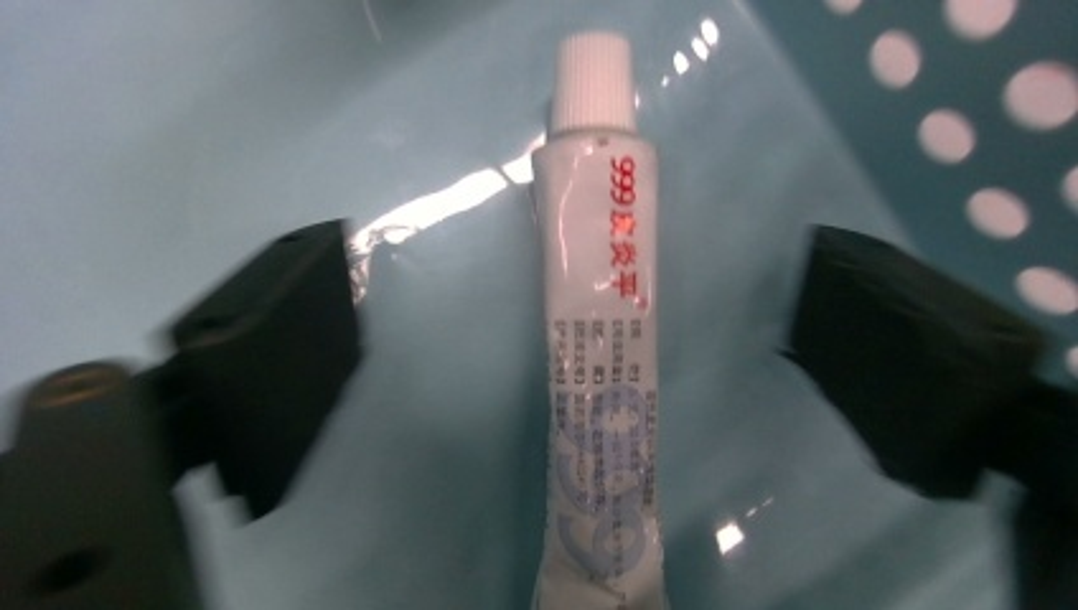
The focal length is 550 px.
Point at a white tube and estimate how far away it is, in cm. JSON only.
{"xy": [601, 573], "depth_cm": 8.9}
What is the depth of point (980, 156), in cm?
8.4
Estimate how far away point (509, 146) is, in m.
0.107
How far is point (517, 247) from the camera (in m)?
0.107
